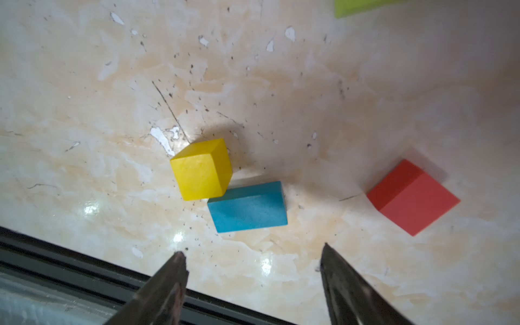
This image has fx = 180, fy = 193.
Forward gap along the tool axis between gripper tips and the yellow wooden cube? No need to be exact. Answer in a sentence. Moving straight along its axis, the tool tip reaches the level of the yellow wooden cube after 1 inch.
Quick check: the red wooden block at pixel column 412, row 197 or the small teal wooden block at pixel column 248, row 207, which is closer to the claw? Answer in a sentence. The jaws are nearer to one of the red wooden block at pixel column 412, row 197 and the small teal wooden block at pixel column 248, row 207, namely the small teal wooden block.
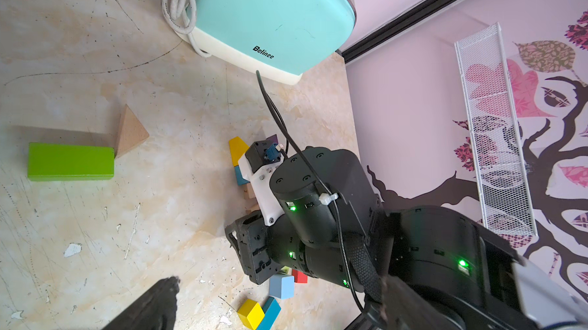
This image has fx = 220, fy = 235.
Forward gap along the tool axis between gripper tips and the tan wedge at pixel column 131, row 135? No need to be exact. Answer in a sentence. Moving straight along its axis, the tool tip reaches the level of the tan wedge at pixel column 131, row 135 after 7 inches.
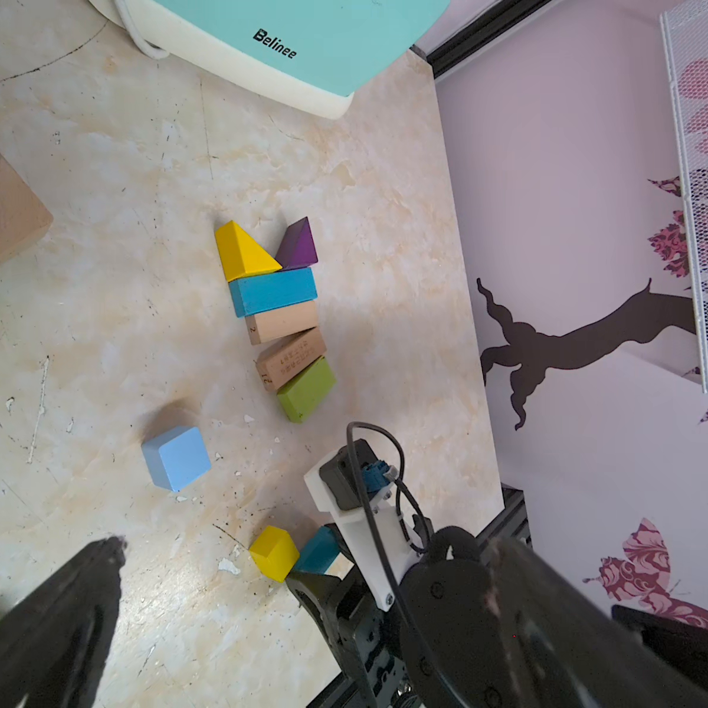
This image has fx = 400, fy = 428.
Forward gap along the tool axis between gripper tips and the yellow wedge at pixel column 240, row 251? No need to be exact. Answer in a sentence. Moving straight along its axis, the tool tip reaches the level of the yellow wedge at pixel column 240, row 251 after 10 inches.
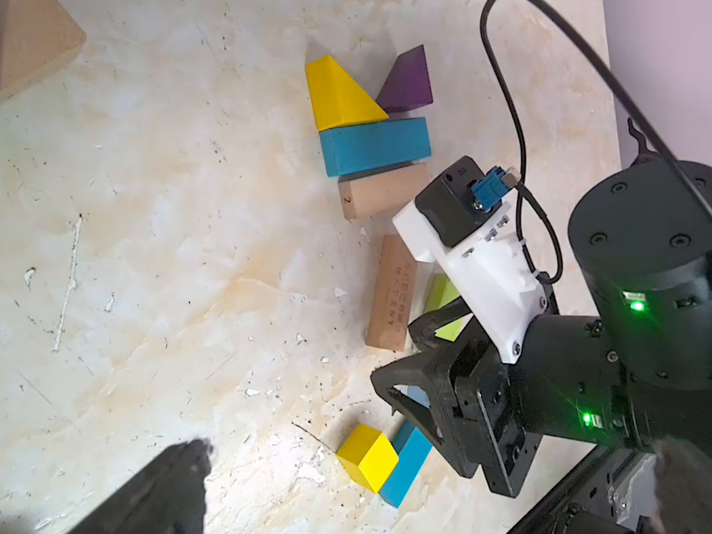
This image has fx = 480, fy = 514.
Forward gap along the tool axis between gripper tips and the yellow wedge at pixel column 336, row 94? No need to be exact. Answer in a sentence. Moving straight along its axis, the tool tip reaches the level of the yellow wedge at pixel column 336, row 94 after 9 inches.
